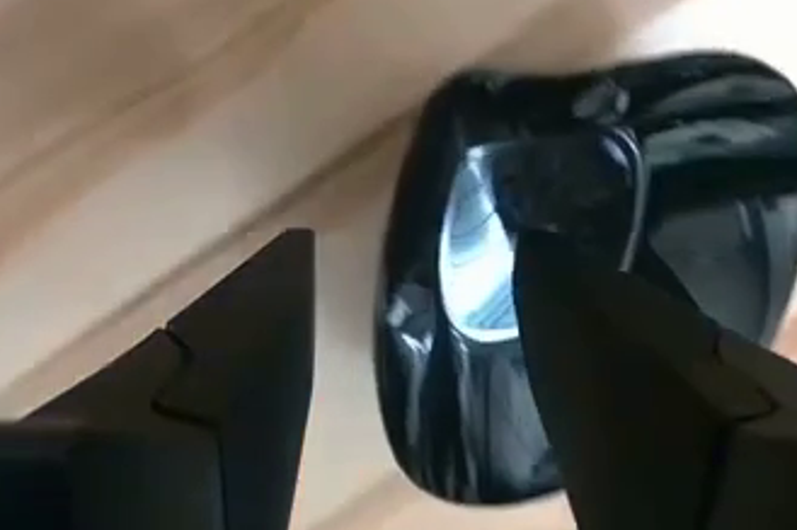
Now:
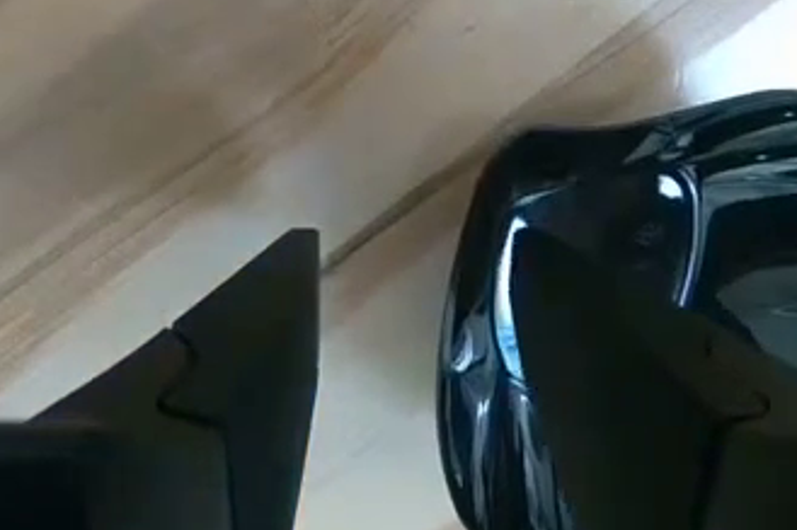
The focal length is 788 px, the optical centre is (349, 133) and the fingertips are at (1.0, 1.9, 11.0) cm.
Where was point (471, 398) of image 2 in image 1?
[408, 350]
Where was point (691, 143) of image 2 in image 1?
[629, 105]
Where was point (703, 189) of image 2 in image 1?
[644, 151]
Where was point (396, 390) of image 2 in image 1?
[334, 339]
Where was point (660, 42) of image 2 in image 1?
[607, 4]
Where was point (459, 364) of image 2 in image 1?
[393, 315]
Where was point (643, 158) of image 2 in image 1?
[585, 118]
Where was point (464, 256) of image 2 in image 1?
[401, 208]
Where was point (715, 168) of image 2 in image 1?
[655, 127]
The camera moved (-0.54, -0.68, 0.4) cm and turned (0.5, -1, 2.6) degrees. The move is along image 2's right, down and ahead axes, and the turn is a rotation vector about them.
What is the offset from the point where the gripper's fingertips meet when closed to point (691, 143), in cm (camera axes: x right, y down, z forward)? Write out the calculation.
Same point in image 1: (629, 105)
Lens distortion: small
With the camera's turn undone = (629, 105) rotated by (-0.5, 1, -2.6) degrees = (643, 99)
Shift in x = 643 - 691 = -48 px
Pixels from centre = 643 - 349 = 294 px
Depth = (focal length * move right - pixels from centre * move ahead) / shift = (788 * (-0.54) - 294 * 0.4) / (-48) = (-425.52 - 117.6) / (-48) = -543.12 / (-48) = 11.3 cm
Right of the camera = (x - centre x) * depth / focal length = (691 - 349) * 11.3 / 788 = 4.9 cm
Down from the camera = (y - centre y) * depth / focal length = (143 - 133) * 11.3 / 788 = 0.1 cm
Offset = (right, down, depth) - fingertips = (4.9, 0.1, 11.3) - (1.0, 1.9, 11.0) = (3.9, -1.8, 0.3) cm
Would closing now pinch that exact spot? maybe
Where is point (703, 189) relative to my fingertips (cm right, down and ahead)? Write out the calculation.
Same point in image 1: (644, 151)
Lens distortion: small
With the camera's turn undone = (644, 151) rotated by (-0.5, 1, -2.6) degrees = (661, 144)
Shift in y = 144 - 189 = -45 px
Pixels from centre = 144 - 133 = 11 px
Depth = (focal length * move down - pixels from centre * move ahead) / shift = (788 * (-0.68) - 11 * 0.4) / (-45) = (-535.84 - 4.4) / (-45) = -540.24 / (-45) = 12.0 cm
Right of the camera = (x - centre x) * depth / focal length = (703 - 349) * 12.0 / 788 = 5.4 cm
Down from the camera = (y - centre y) * depth / focal length = (189 - 133) * 12.0 / 788 = 0.9 cm
Offset = (right, down, depth) - fingertips = (5.4, 0.9, 12.0) - (1.0, 1.9, 11.0) = (4.4, -1.0, 1.0) cm
Would closing now pinch that exact spot? maybe
